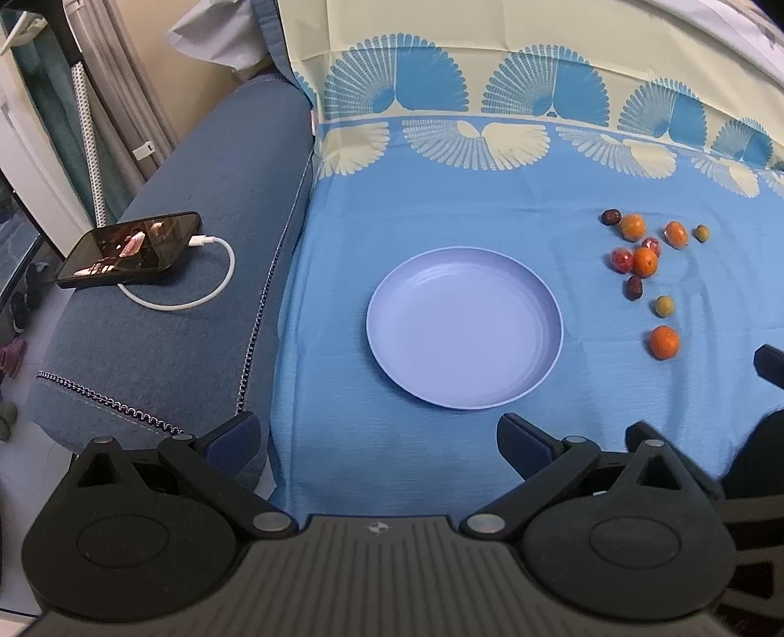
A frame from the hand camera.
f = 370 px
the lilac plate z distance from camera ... 0.37 m
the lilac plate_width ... 0.20 m
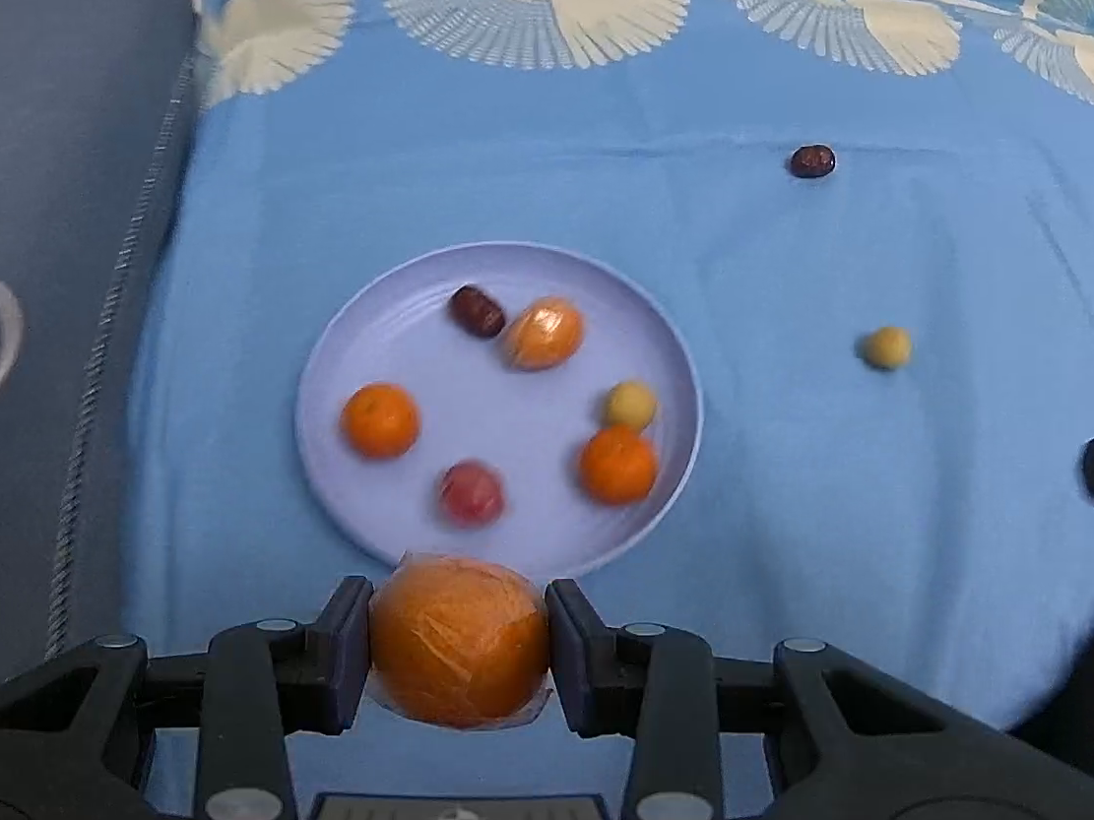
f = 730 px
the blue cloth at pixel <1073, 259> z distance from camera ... 0.40 m
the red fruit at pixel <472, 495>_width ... 0.03 m
